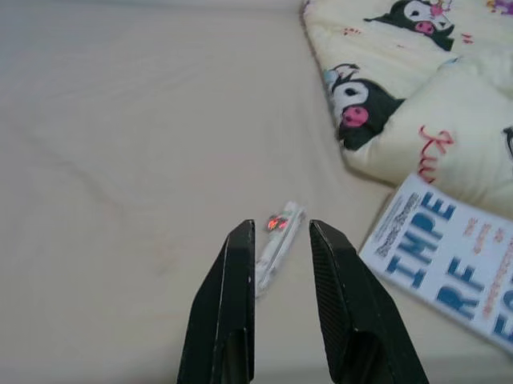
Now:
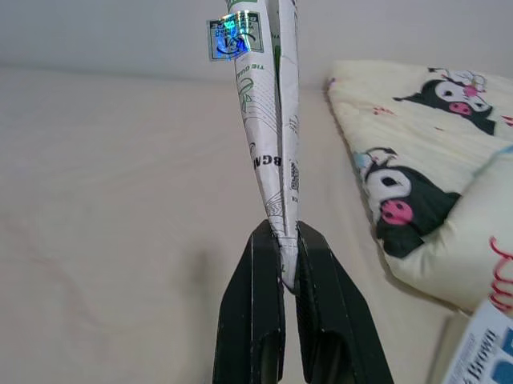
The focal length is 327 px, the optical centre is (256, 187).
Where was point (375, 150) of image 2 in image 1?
[341, 66]
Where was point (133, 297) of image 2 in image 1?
[143, 187]
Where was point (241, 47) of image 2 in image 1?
out of view
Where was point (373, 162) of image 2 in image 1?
[339, 76]
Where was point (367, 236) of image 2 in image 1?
[332, 139]
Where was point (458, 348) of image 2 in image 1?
[390, 207]
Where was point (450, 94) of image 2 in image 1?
[417, 13]
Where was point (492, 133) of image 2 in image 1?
[449, 49]
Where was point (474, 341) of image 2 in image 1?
[401, 202]
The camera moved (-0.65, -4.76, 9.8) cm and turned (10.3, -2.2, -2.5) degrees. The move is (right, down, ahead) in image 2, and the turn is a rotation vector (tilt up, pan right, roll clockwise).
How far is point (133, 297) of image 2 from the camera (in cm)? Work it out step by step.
Match in image 1: (143, 187)
Lens distortion: small
With the camera's turn undone = (143, 187) rotated by (-10.3, 2.2, 2.5) degrees = (154, 241)
Parallax in y = 241 - 297 = -56 px
Pixels from centre = 241 - 187 = 54 px
Depth = (focal length × move down - pixels from centre × move ahead) / parallax = (327 × (-4.76) - 54 × 9.8) / (-56) = (-1556.52 - 529.2) / (-56) = -2085.72 / (-56) = 37.2 cm
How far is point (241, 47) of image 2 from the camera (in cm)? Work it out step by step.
Match in image 1: out of view, so can't triangulate
Estimated depth ≈ 11.4 cm
